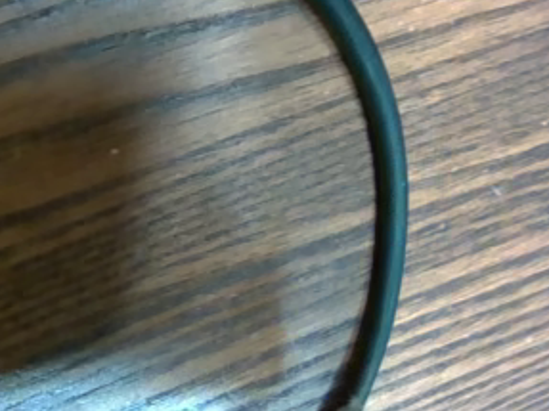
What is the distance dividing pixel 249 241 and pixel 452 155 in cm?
3.8

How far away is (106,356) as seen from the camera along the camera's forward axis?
95mm

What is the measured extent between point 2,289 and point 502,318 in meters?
0.092

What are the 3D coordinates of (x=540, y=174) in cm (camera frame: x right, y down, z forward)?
(4.6, -0.5, 12.2)

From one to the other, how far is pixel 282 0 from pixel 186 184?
0.099ft

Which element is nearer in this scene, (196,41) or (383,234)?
(196,41)

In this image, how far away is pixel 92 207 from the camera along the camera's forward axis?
89mm

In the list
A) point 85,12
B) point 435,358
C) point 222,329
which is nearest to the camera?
point 85,12

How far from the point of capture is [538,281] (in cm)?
12.8

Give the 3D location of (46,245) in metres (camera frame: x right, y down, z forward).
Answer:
(-0.033, 0.006, 0.087)

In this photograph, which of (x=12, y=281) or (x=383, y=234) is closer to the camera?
(x=12, y=281)

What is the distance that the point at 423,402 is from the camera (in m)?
0.125

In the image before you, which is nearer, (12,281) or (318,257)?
(12,281)

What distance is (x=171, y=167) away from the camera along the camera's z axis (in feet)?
0.303

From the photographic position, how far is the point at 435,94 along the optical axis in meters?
0.108

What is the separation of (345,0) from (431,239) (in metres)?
0.044

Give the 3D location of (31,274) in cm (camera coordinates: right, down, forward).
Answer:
(-3.6, 1.0, 8.7)

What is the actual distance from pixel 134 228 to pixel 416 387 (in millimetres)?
64

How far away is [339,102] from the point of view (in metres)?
0.102

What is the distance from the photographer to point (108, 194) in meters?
0.089

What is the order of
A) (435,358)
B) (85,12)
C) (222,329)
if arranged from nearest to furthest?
(85,12)
(222,329)
(435,358)

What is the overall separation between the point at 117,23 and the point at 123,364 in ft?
0.172

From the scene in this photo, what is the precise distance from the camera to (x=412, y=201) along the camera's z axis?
0.368 ft
